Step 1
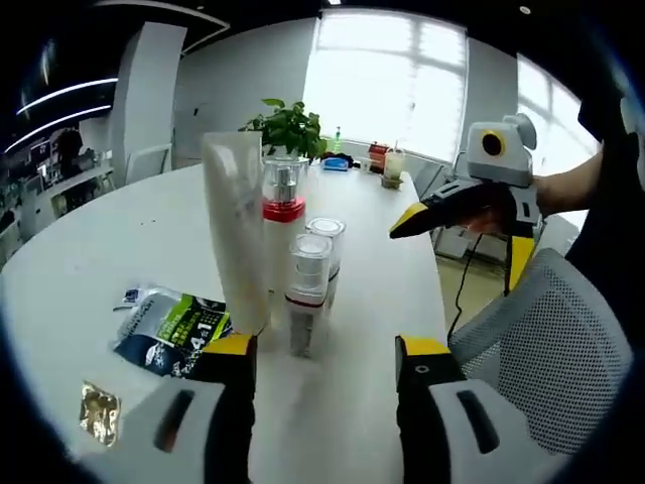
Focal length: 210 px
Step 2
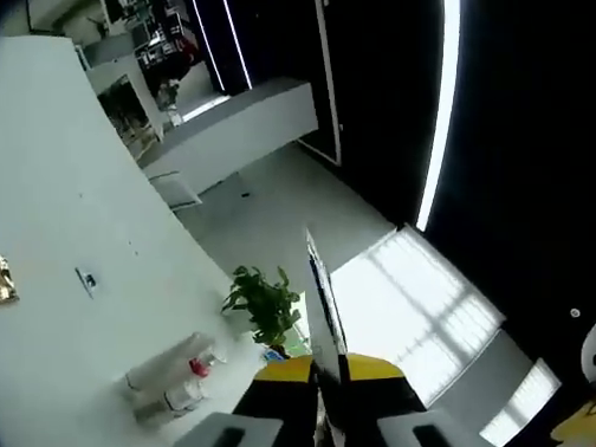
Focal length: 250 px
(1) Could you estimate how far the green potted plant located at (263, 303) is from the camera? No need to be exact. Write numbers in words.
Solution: nine hundred eighty-seven millimetres
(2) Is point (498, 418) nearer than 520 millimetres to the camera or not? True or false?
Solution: false
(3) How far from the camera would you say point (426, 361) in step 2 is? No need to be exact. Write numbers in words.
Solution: one thousand nine hundred thirty-seven millimetres
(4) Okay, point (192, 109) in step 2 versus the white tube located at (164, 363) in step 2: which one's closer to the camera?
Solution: the white tube located at (164, 363) in step 2
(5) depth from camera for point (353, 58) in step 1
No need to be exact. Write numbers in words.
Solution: one thousand six hundred ninety-nine millimetres
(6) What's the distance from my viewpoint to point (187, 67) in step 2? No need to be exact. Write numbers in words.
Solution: three thousand two hundred fifty-four millimetres
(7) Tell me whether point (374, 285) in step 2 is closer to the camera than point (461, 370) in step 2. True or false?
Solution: false
